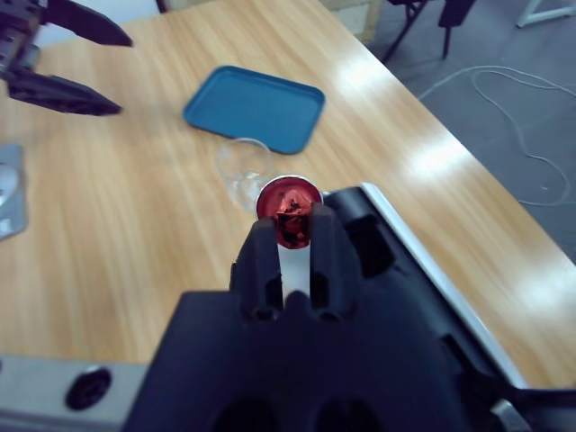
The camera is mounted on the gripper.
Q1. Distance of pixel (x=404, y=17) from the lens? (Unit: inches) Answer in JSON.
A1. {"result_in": 77.1}

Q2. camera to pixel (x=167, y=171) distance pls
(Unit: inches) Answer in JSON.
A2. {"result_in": 17.3}

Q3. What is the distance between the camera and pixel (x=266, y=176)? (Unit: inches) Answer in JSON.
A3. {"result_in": 17.4}

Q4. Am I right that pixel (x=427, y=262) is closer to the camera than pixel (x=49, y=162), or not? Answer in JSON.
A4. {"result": true}

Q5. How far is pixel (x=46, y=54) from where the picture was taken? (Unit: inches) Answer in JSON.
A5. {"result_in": 22.3}

